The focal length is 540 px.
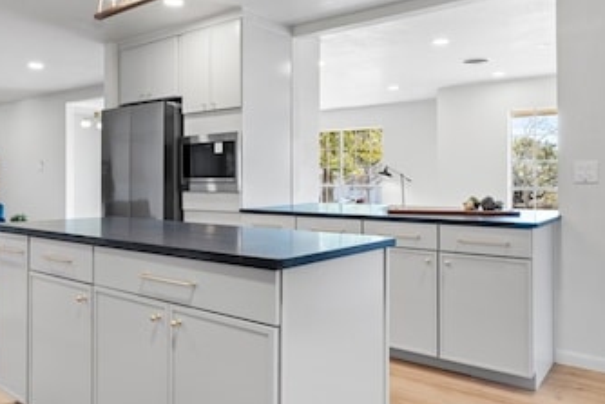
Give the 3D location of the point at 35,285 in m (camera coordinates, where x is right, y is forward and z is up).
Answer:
(-1.13, 2.28, -0.35)

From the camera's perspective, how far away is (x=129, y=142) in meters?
4.59

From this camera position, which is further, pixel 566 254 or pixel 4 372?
pixel 566 254

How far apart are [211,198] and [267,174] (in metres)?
0.47

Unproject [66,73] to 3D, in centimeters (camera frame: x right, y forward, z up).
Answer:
(-283, 637, 154)

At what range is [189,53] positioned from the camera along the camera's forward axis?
4.30 meters

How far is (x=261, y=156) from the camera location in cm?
415

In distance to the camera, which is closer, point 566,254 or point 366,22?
point 566,254

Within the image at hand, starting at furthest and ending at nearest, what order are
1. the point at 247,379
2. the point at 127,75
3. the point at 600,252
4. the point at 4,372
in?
the point at 127,75
the point at 600,252
the point at 4,372
the point at 247,379

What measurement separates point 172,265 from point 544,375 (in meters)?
2.21

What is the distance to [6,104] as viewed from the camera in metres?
8.70

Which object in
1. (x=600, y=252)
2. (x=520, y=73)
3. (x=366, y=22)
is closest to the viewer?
(x=600, y=252)

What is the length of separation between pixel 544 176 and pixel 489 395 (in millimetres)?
4750

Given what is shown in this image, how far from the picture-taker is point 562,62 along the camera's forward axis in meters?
3.08

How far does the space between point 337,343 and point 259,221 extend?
7.08 feet

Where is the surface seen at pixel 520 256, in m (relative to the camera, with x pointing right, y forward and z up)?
(1.09, 2.72, -0.27)

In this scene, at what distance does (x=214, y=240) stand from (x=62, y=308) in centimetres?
76

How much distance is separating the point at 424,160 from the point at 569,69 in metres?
5.71

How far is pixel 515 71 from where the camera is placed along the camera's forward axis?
6.36 metres

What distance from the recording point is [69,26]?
4.42 meters

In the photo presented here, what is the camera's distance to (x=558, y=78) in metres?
3.11

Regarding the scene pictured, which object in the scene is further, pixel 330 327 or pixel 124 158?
pixel 124 158

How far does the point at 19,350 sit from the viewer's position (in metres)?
2.40
